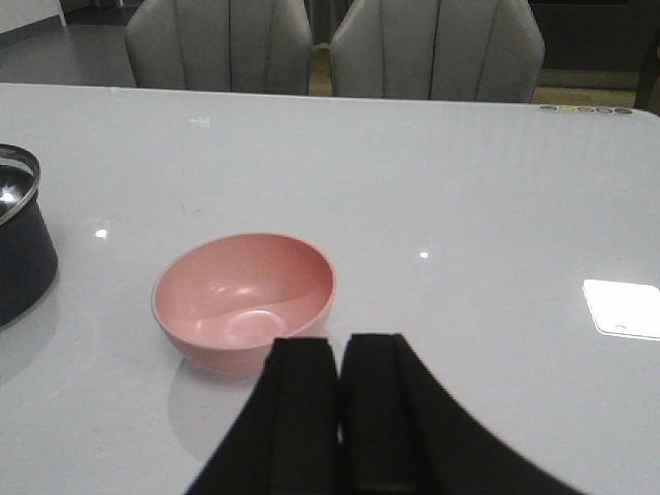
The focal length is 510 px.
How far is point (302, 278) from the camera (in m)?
0.414
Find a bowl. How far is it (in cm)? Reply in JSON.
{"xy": [241, 291], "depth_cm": 42.4}
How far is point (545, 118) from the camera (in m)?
0.785
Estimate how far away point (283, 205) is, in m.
0.582
